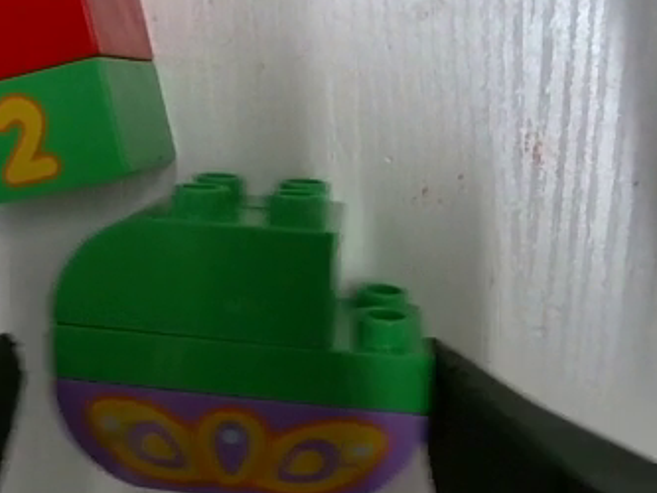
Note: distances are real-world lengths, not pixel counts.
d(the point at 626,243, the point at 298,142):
6cm
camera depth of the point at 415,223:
15cm
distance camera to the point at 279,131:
15cm
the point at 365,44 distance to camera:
14cm
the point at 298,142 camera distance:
15cm
